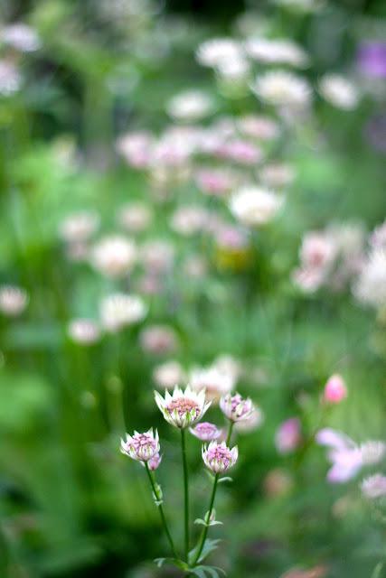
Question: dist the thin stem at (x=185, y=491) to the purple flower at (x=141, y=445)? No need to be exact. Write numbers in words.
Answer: Forty-one millimetres

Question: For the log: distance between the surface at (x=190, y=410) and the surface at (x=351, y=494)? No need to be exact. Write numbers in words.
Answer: Two hundred forty-nine millimetres

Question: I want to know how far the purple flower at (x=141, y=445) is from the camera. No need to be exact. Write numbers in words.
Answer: Five hundred eighty-six millimetres

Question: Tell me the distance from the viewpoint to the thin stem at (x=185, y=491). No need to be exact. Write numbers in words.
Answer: Six hundred eight millimetres

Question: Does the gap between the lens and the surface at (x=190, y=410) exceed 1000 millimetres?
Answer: No

